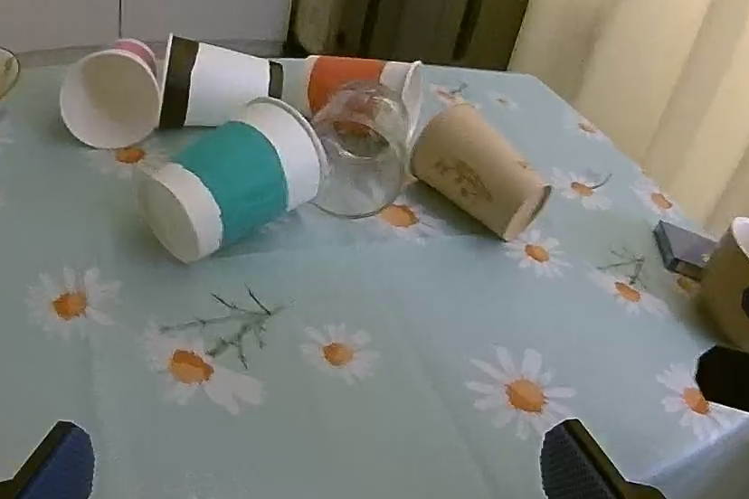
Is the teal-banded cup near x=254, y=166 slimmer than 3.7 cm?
No
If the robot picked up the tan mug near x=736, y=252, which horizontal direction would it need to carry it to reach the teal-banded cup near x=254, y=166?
Left
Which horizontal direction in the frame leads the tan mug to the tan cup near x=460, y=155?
Left
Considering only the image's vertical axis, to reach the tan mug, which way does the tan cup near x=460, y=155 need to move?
Down
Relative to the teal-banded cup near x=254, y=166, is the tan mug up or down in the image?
Down
